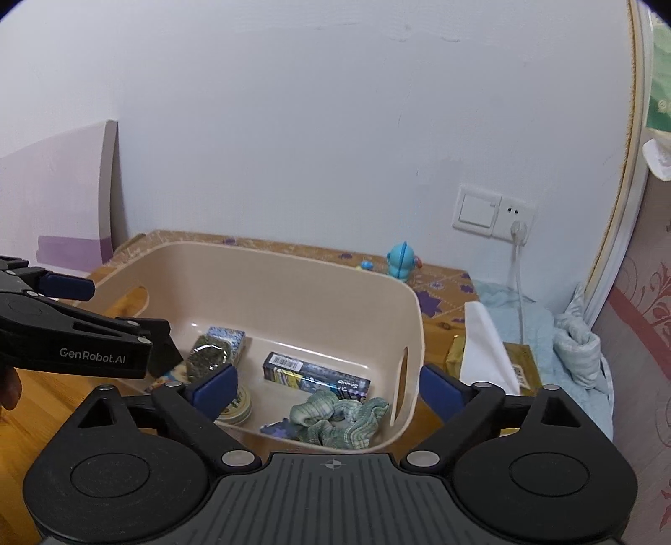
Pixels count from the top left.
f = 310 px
Measure how far the surface at 479,157 and the surface at 351,27 are from each other. Report lengths in inches.
Around 13.4 inches
How far is the surface at 130,130 away from the surface at 186,201 (inches)?
Around 9.6 inches
Out of the surface at 136,181 and the surface at 531,315, which is closer in?
The surface at 531,315
Find which of the surface at 186,201 and the surface at 479,157 lies farther from the camera.
The surface at 186,201
